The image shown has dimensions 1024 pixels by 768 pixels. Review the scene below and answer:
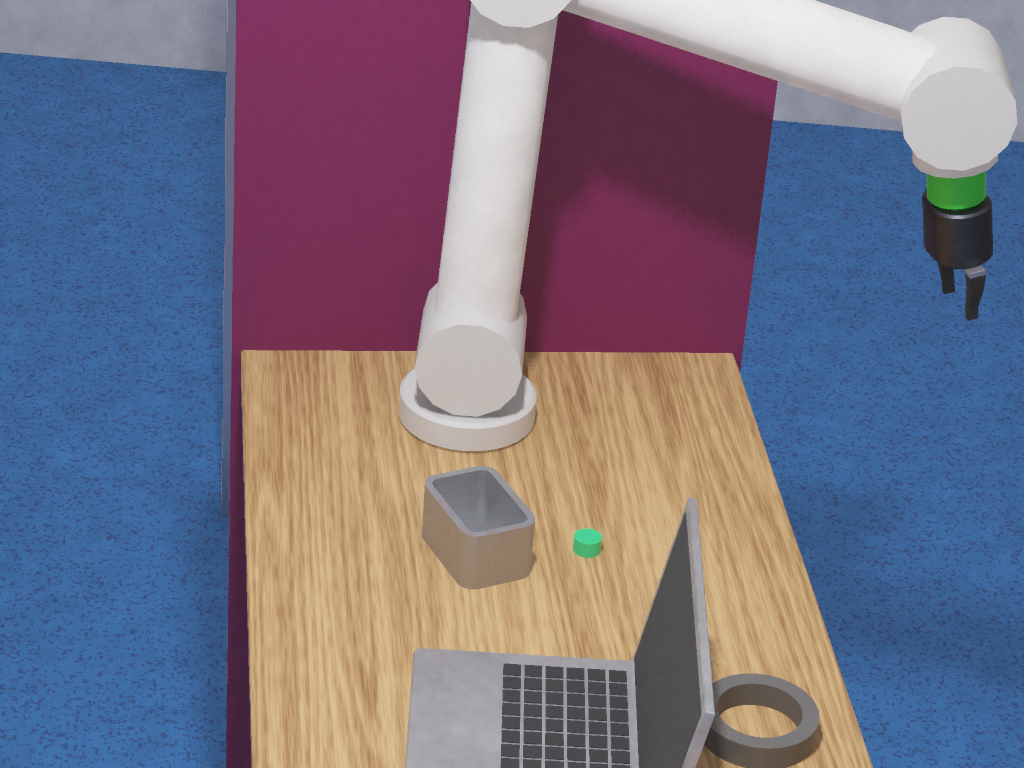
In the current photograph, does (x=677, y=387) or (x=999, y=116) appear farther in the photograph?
(x=677, y=387)

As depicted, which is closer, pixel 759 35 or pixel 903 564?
pixel 759 35

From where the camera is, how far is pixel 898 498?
4372 mm

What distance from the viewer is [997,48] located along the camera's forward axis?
2.538m

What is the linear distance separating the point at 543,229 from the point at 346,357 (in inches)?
10.01

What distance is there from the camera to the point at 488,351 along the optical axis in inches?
103.85

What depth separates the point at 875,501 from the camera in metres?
4.360

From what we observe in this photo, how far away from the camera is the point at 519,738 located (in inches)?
89.76

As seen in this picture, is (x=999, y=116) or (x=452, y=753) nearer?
(x=452, y=753)

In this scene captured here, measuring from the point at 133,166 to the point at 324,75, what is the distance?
2.607 metres

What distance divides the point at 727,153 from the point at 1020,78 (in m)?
2.903

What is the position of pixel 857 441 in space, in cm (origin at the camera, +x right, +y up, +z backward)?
(59.2, -9.8, -451.7)

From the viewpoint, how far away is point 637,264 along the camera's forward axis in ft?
9.281

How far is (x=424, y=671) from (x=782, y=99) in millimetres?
3401

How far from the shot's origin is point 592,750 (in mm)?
2272

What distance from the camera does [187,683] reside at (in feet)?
12.546

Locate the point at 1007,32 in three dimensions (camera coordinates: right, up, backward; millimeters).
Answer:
(1028, 729, -5469)

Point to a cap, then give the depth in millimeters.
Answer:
(587, 543), 2536 millimeters
